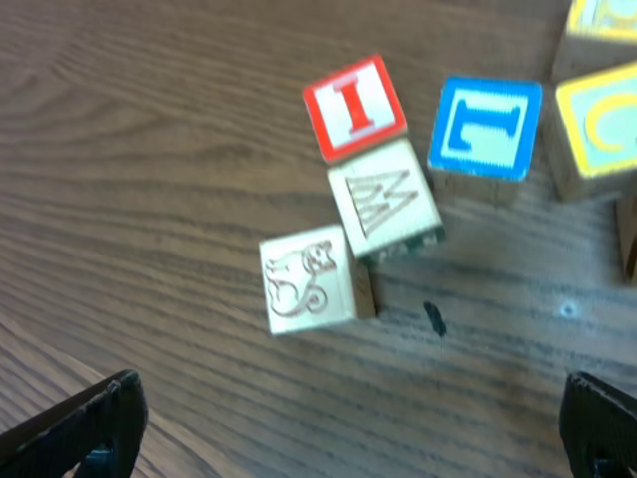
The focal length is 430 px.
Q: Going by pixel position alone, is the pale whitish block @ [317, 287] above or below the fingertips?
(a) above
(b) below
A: a
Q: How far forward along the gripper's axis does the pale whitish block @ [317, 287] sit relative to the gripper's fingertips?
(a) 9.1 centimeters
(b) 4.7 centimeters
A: b
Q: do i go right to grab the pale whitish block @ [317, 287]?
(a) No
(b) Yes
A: a
